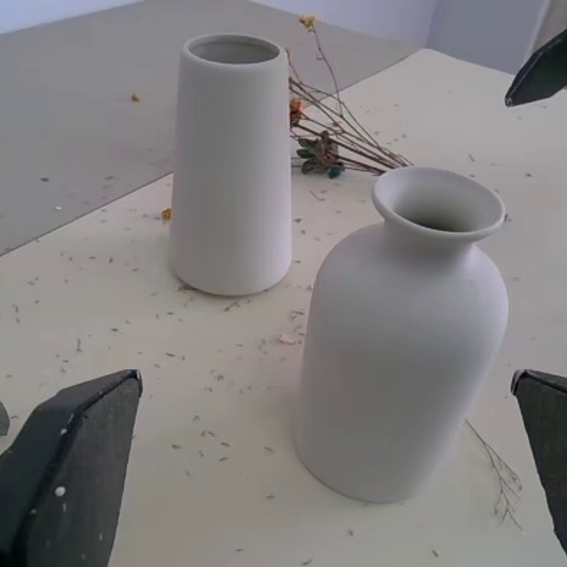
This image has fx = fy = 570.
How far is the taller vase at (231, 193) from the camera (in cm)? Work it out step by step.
Physical size ≈ 14.2 cm
Edges: (231, 35), (231, 295)
Size in the image = 295 − 35 = 260 px
Depth = focal length × physical size / size in the image = 570 × 14.2 / 260 = 31.1 cm
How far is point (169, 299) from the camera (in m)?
0.354
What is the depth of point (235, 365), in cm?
31.8
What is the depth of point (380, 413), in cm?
22.1
